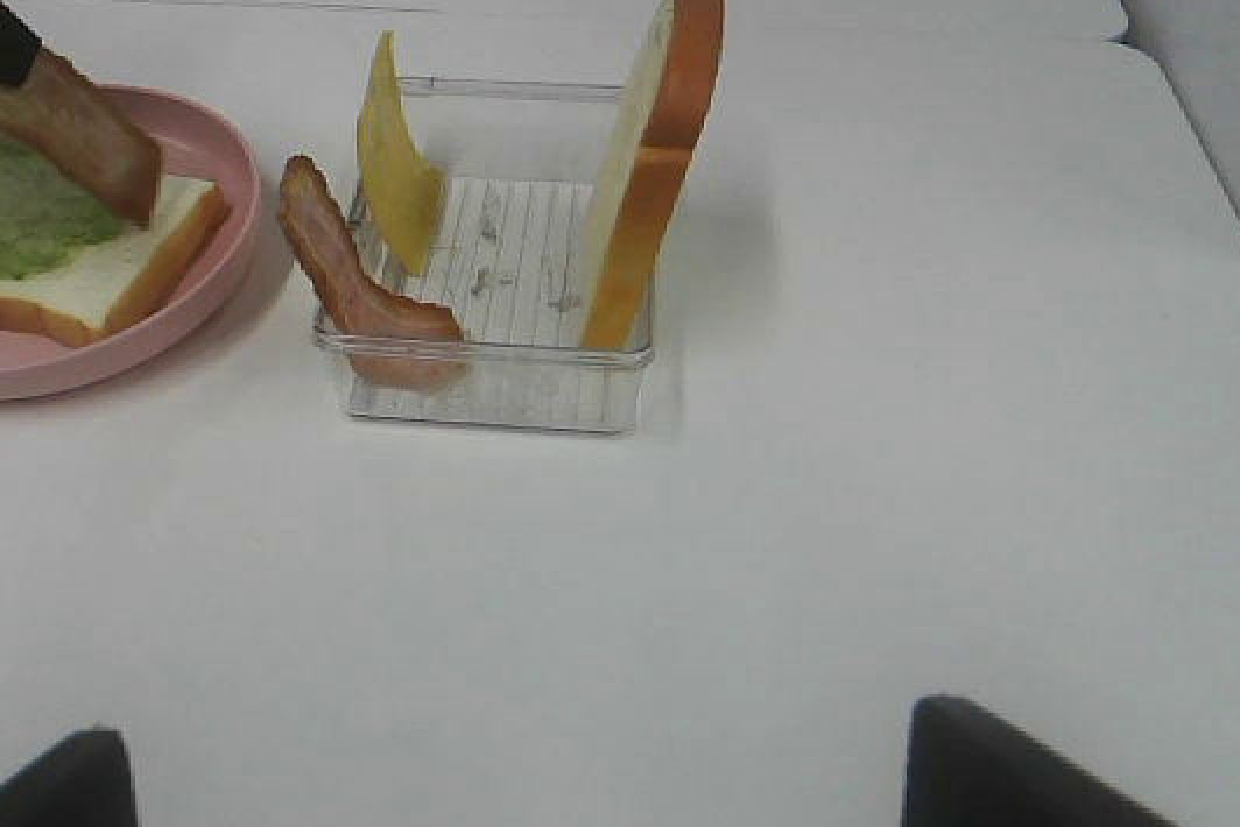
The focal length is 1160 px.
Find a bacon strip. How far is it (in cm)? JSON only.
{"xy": [54, 112], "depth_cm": 47.2}
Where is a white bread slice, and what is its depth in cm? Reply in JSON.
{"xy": [113, 283], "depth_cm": 50.6}
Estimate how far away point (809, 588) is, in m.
0.43
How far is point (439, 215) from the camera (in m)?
0.57
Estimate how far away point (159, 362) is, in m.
0.51
